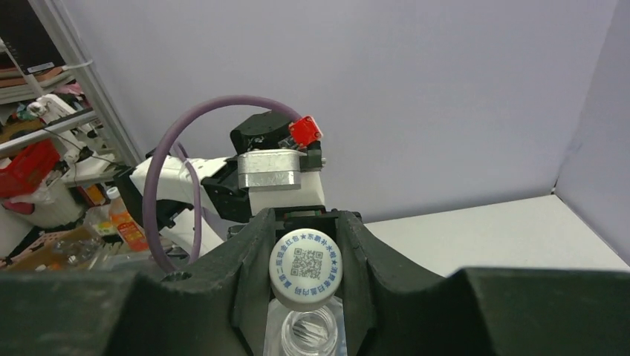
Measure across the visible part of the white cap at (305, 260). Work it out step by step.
True span ~ 3.1 cm
Endpoints: (305, 228), (305, 311)
Span in pixels = 311 - 228 = 83 px
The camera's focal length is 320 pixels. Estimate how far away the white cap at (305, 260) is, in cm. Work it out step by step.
Distance from the camera = focal length * true span / span in pixels = 320 * 3.1 / 83 = 12.0 cm
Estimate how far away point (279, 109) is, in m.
0.324
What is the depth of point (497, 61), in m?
0.663
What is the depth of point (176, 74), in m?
0.646
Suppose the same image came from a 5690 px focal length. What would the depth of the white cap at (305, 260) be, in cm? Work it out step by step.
Distance from the camera = focal length * true span / span in pixels = 5690 * 3.1 / 83 = 212.5 cm
